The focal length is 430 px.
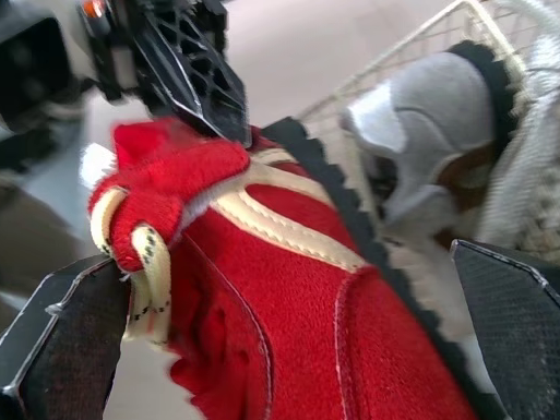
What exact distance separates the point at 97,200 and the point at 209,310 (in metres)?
0.038

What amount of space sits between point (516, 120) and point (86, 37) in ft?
0.563

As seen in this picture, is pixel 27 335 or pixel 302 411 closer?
pixel 27 335

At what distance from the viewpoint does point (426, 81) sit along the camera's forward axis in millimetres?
176

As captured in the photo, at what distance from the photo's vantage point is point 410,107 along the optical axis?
173 millimetres

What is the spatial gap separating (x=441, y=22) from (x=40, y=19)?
0.177m

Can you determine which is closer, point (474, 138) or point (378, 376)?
point (378, 376)

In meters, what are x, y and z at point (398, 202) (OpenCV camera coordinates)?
(0.051, -0.003, 0.187)

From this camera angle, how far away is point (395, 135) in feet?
0.567

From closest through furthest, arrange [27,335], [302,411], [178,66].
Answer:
[27,335], [302,411], [178,66]

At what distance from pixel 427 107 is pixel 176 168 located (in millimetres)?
110

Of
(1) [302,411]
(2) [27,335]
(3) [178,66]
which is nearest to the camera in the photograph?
(2) [27,335]

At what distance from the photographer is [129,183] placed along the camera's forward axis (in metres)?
0.103

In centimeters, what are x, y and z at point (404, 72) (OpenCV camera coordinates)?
(5.2, -5.8, 18.2)

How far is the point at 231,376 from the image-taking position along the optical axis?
0.097 meters

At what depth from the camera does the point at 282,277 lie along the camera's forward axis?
0.099m

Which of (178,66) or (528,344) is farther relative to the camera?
(178,66)

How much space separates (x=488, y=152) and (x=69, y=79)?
177mm

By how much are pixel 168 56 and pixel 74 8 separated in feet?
0.161

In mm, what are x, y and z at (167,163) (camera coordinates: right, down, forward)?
(-30, -12, 110)

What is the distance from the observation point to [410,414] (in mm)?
81

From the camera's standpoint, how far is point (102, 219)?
9.5 cm

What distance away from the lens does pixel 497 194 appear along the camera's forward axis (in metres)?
0.164
